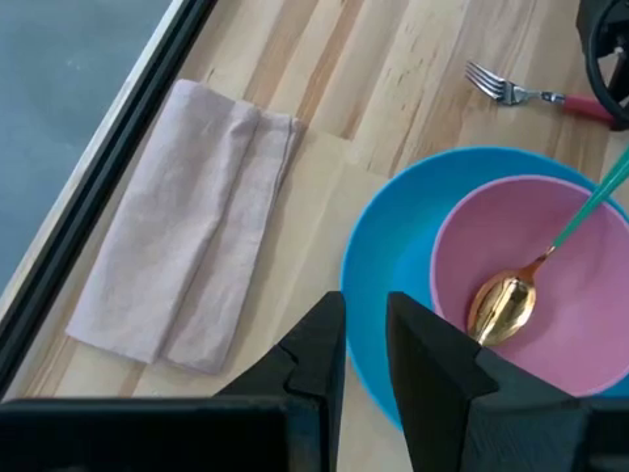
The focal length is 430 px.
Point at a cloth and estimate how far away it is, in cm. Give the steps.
Position in the image: (163, 296)
Endpoints: (140, 359), (233, 101)
Size in pixels = √((233 − 140)² + (359 − 101)²) = 274 px
Actual size ≈ 23.2 cm
Depth = focal length × actual size / size in pixels = 430 × 23.2 / 274 = 36.4 cm
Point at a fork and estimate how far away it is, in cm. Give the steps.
Position in the image: (501, 89)
Endpoints: (465, 76), (613, 121)
Size in pixels = √((613 − 465)² + (121 − 76)²) = 155 px
Actual size ≈ 14.7 cm
Depth = focal length × actual size / size in pixels = 430 × 14.7 / 155 = 40.8 cm
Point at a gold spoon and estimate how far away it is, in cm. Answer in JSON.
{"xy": [506, 295], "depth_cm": 31.9}
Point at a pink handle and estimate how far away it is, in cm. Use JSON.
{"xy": [579, 105], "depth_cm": 40.2}
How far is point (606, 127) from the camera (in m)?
0.402
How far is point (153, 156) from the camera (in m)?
0.369
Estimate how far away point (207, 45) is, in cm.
42.3
